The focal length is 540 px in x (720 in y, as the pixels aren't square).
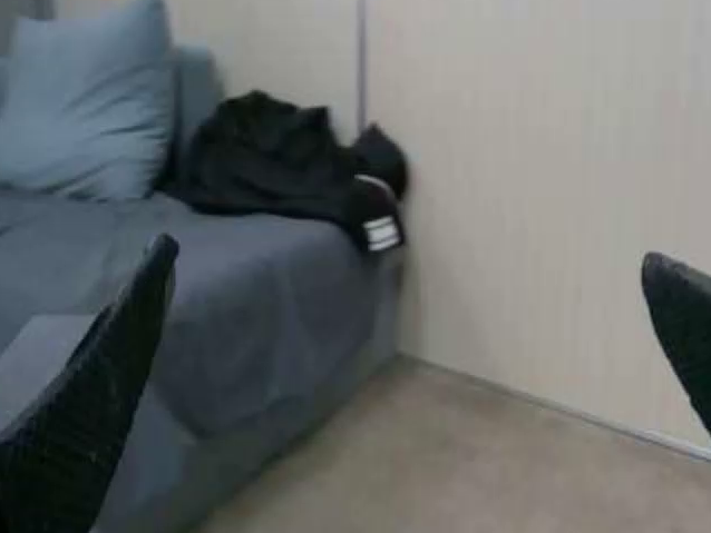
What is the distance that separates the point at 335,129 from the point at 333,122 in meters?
0.013

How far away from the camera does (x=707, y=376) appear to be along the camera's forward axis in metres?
0.100

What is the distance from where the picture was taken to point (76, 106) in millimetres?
1321

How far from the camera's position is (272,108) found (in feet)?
4.292

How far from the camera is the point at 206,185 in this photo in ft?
3.851

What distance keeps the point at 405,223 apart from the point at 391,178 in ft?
0.294

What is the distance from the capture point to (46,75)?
1.396m

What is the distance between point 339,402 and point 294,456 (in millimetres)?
165

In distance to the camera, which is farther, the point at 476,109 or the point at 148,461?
the point at 476,109

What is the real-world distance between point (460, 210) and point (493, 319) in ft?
0.605

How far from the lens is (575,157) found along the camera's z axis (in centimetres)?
99.6

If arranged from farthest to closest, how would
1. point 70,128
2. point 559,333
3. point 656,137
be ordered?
point 70,128, point 559,333, point 656,137

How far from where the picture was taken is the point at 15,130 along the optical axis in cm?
140.6

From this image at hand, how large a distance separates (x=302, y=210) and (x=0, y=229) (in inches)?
20.95

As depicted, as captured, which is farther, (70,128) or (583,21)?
(70,128)

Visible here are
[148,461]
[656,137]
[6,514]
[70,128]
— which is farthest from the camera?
[70,128]

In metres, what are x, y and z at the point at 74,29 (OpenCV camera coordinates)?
(-0.700, -0.443, 1.378)

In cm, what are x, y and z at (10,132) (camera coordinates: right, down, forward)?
(-88.0, -25.5, 141.1)

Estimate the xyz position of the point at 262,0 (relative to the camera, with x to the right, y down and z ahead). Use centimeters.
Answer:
(-23.4, -50.3, 139.2)

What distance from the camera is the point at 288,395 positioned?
2.817ft

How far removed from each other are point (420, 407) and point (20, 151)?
1072mm

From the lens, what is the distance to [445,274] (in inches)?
46.87
